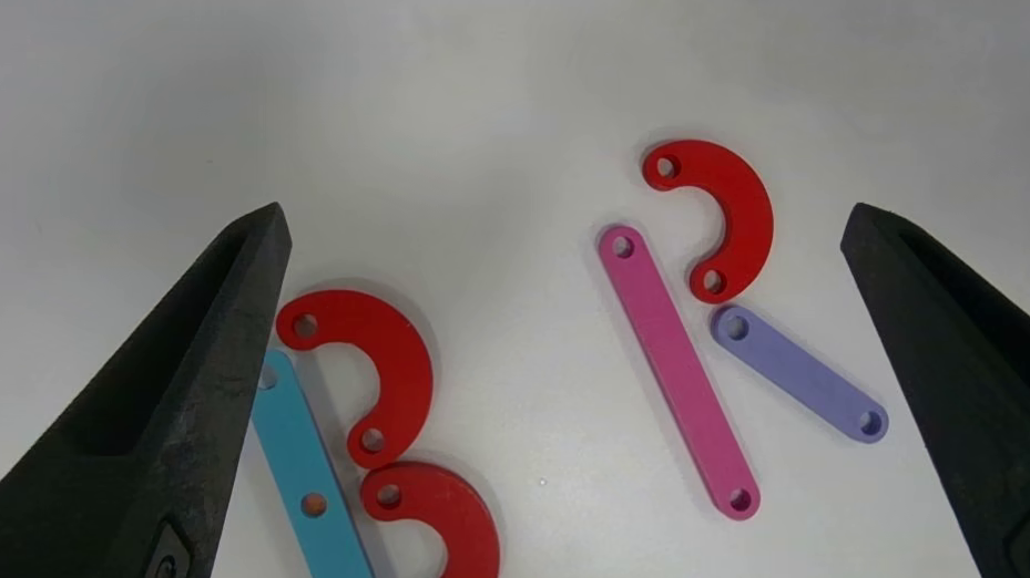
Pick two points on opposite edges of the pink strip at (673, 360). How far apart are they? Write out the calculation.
Real span ≈ 13.0 cm
Endpoints: (612, 227), (746, 517)
Span in the image = √((746 - 612)² + (517 - 227)²) = 319 px
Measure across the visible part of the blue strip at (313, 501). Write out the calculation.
Real span ≈ 2.1 cm
Endpoints: (286, 512), (341, 491)
Span in the image = √((341 - 286)² + (512 - 491)²) = 59 px
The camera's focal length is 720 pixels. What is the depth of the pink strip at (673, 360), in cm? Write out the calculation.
Depth = focal length × real span / span in the image = 720 × 13.0 / 319 = 29.3 cm
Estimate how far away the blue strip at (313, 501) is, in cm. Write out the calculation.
Depth = focal length × real span / span in the image = 720 × 2.1 / 59 = 25.6 cm
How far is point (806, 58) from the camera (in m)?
0.307
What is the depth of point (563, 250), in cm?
29.0
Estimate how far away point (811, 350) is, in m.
0.302
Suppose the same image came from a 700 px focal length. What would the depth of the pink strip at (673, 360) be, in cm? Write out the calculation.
Depth = focal length × real span / span in the image = 700 × 13.0 / 319 = 28.5 cm
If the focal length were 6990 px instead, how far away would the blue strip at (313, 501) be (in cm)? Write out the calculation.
Depth = focal length × real span / span in the image = 6990 × 2.1 / 59 = 248.8 cm
